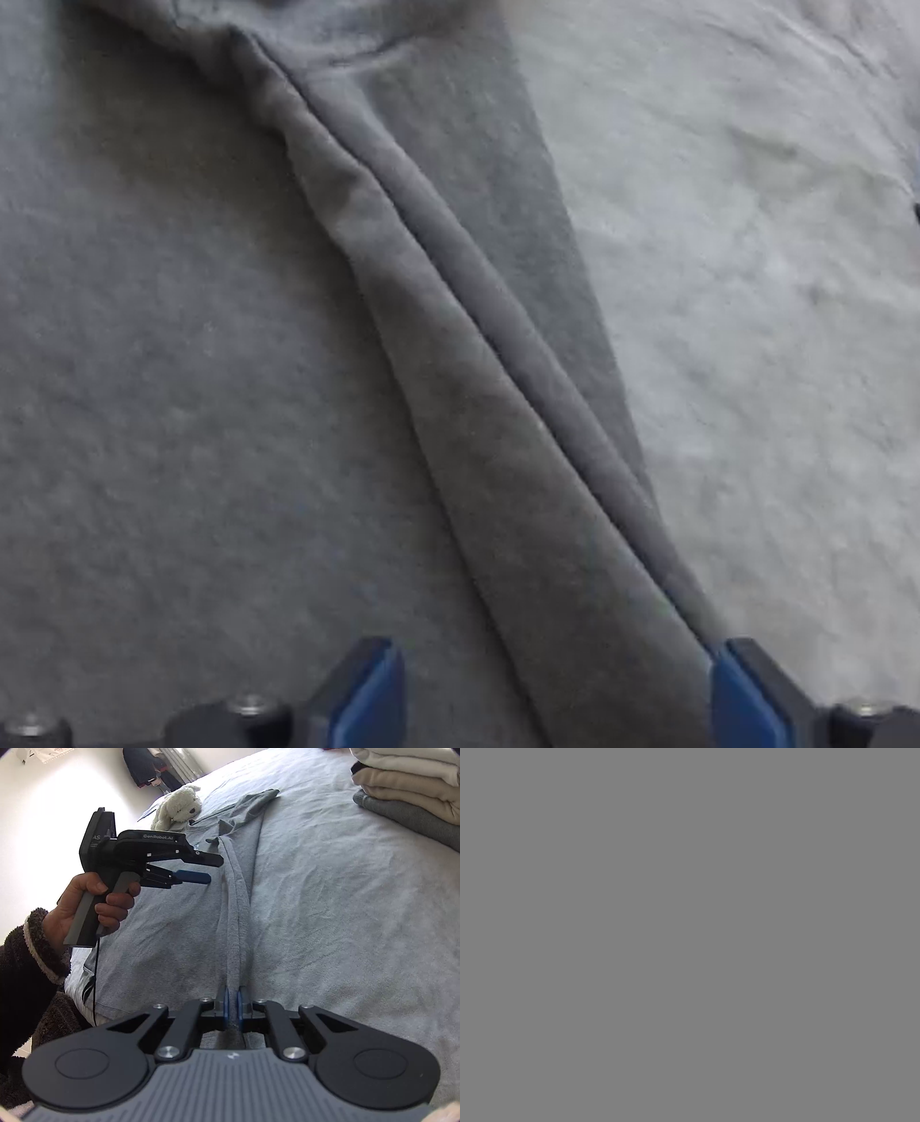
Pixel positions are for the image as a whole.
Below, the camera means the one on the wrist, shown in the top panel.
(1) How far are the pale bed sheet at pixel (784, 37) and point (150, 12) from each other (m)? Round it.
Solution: about 0.25 m
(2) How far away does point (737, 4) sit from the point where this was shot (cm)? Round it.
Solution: about 35 cm
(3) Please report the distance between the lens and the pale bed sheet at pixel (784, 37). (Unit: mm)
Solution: about 354 mm
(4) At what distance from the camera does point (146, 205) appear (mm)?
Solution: about 182 mm
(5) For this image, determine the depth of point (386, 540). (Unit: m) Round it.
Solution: about 0.18 m
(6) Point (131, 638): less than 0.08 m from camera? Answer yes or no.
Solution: no
